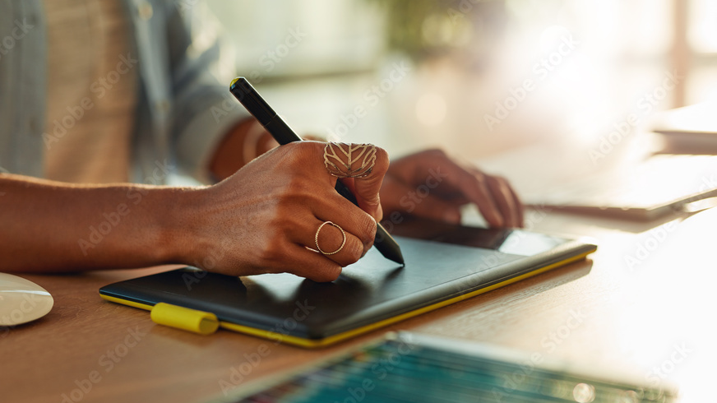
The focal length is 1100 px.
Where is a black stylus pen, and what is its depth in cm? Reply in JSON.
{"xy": [291, 136], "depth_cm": 61.5}
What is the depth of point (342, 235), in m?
0.582
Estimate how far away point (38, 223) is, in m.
0.645
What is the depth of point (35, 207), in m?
0.649
